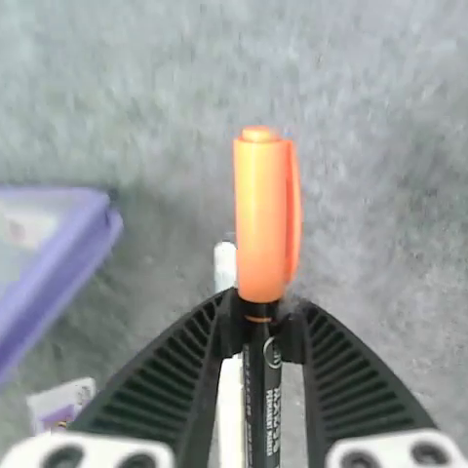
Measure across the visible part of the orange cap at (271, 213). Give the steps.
True size: about 1.9 cm
Endpoints: (235, 215), (300, 213)
Size in the image = sqrt((300 - 235)^2 + (215 - 213)^2) = 65 px
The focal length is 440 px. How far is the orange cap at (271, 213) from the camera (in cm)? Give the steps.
Distance from the camera = focal length * true size / size in the image = 440 * 1.9 / 65 = 12.9 cm
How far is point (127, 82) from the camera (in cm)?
24.9
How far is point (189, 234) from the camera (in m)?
0.249
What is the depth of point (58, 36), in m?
0.249
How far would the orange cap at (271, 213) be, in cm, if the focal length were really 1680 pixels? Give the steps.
Distance from the camera = focal length * true size / size in the image = 1680 * 1.9 / 65 = 49.1 cm
